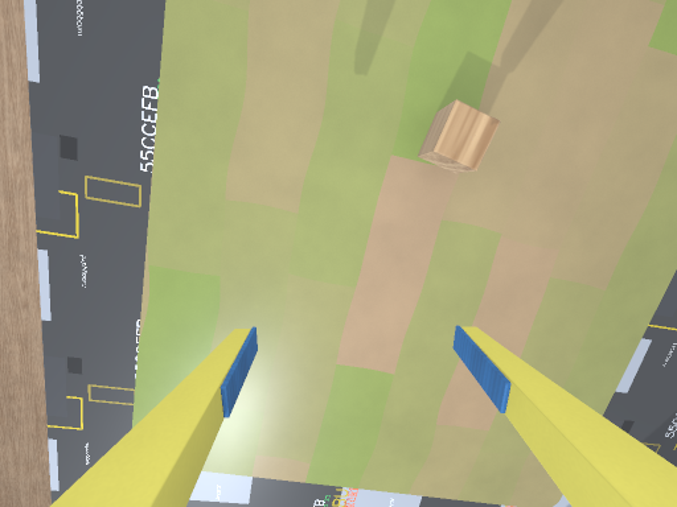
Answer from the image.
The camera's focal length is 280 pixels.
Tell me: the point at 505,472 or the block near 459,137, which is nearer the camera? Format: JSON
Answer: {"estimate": "block near 459,137"}
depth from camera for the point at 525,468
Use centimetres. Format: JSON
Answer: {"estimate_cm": 25.9}
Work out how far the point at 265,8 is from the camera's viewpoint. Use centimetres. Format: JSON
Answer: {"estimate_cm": 16.4}
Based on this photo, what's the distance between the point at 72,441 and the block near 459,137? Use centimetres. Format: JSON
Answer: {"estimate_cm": 36.4}
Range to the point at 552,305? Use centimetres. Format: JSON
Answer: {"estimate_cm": 22.2}
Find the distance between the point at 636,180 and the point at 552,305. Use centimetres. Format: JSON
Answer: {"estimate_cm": 10.8}
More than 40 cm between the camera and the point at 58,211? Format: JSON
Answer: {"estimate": false}
